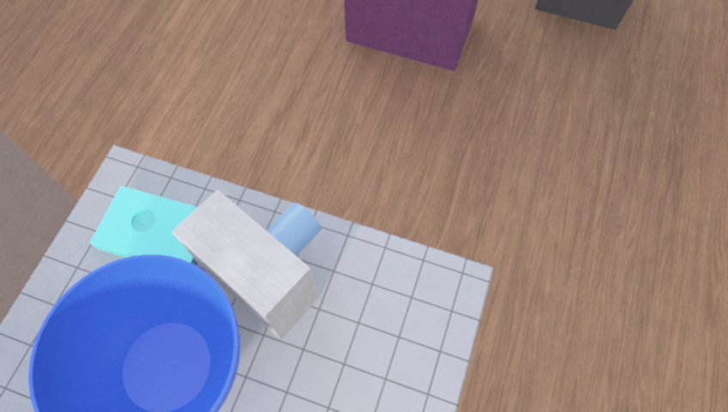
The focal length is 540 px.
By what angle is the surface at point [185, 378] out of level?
~0 degrees
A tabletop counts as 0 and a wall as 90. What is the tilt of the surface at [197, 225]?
~0 degrees
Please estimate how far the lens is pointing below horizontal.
~65 degrees
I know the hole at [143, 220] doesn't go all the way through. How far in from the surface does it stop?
~0.5 cm
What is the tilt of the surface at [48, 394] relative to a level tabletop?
~80 degrees
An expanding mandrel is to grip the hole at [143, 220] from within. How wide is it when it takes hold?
~3.3 cm
